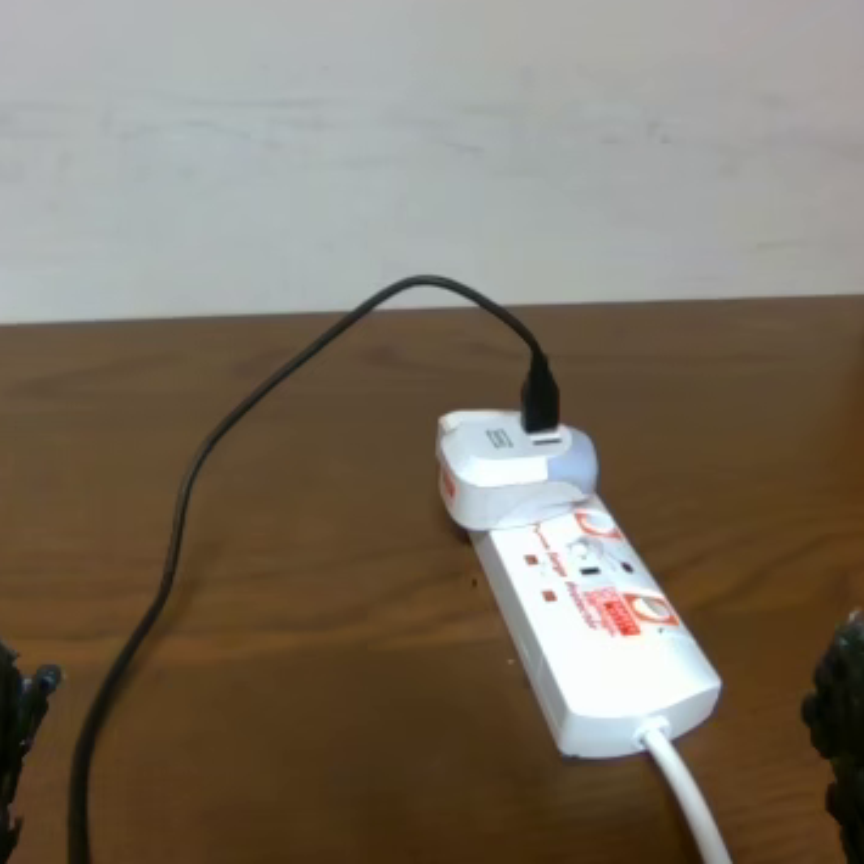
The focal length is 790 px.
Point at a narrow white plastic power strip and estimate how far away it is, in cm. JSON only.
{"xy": [626, 680], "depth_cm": 28.6}
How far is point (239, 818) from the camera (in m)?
0.26
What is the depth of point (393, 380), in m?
0.53
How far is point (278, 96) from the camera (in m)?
0.54
